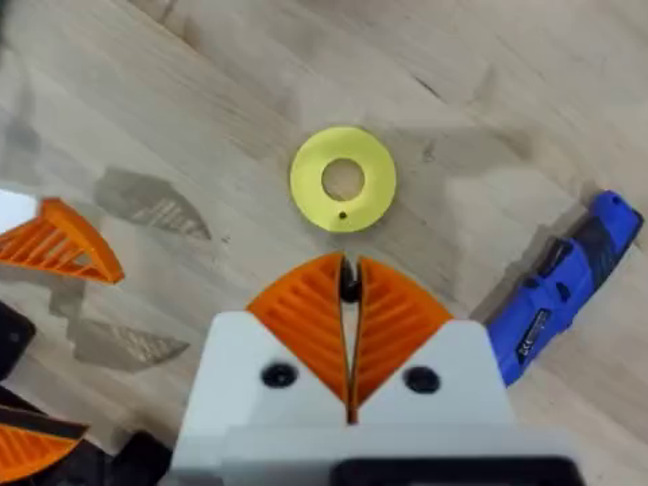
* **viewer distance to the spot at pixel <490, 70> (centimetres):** 40.5
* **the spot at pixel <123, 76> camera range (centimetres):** 41.5
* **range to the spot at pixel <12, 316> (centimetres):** 45.1
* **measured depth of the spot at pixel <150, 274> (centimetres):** 44.9
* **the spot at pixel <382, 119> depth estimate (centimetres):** 41.6
